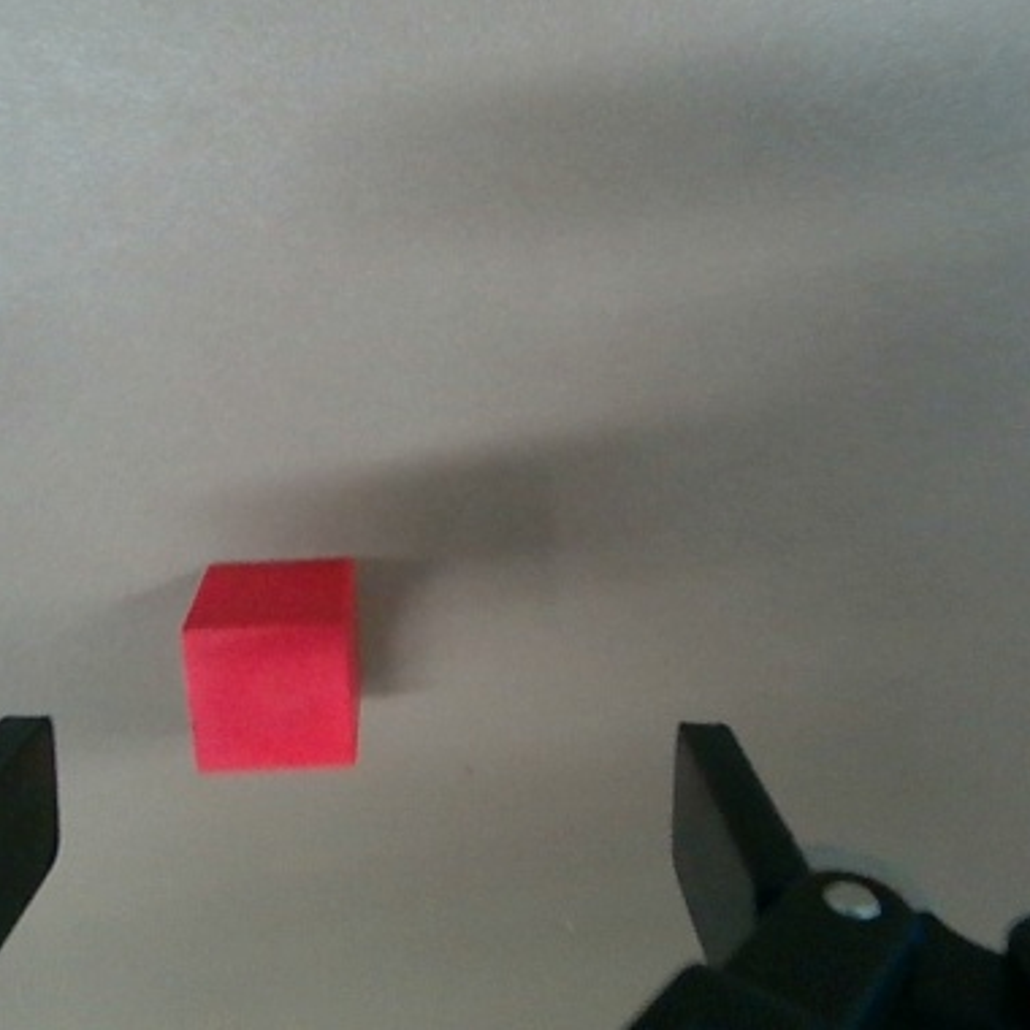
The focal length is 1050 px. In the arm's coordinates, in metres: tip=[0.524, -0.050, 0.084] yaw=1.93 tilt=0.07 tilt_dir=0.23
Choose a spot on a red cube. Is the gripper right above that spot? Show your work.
Red cube: at (272, 630)
Going straight down, the gripper lands at: (392, 607)
Offset right in the picture ≈ -0.021 m
Offset up in the picture ≈ 0.010 m (measured parallel to the ground, though from here the point appears below the landing spot)
Picture right, in the arm's axes = (cos(yaw), sin(yaw)) = (cos(1.93), sin(1.93)) = (-0.352, 0.936)
Picture up, in the arm's axes = (-sin(yaw), cos(yaw)) = (-0.936, -0.352)
Move = offset right × picture right + offset up × picture up = -0.021 × (-0.352, 0.936) + 0.010 × (-0.936, -0.352) = (-0.002, -0.023) m
Goal = tip + move = (0.524, -0.050) + (-0.002, -0.023) = (0.522, -0.073) m
Distance to move = √((-0.002)² + (-0.023)²) = 0.023 m
Lined up (within 0.02 m)? 0.023 ≥ 0.02, so no
